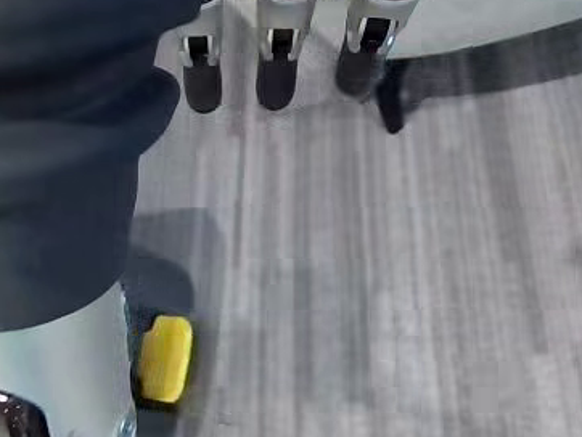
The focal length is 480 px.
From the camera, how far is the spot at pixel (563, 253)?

60 cm.

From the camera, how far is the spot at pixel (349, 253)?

71 cm.

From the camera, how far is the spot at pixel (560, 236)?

61 cm.

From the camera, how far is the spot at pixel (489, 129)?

69 cm.

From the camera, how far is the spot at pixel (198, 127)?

93 cm.

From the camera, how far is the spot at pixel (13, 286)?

6 cm.

